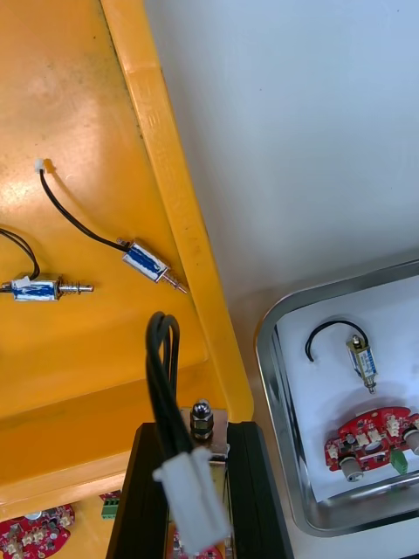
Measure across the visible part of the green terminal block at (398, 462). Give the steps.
Actual span ~ 2.1 cm
Opposite edges: (398, 450), (398, 472)
Span in pixels = 472 - 450 = 22 px
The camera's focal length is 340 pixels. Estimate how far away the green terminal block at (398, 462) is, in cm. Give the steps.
Distance = focal length * actual span / span in pixels = 340 * 2.1 / 22 = 32.5 cm
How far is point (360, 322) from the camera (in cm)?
27.5
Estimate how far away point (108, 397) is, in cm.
26.8
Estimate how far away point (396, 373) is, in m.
0.294
